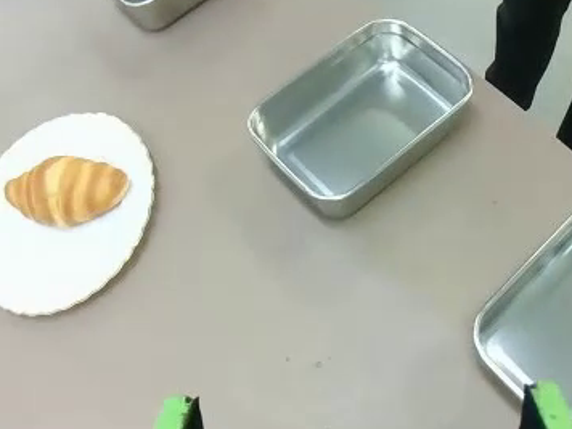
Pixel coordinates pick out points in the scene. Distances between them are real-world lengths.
pixel <338, 37>–pixel <478, 49> distance: 1211 mm
pixel <323, 320>–pixel <164, 240> distance: 169 mm
pixel <535, 399>–pixel <514, 2> distance: 1144 mm
measured depth of pixel <478, 49>: 1646 mm
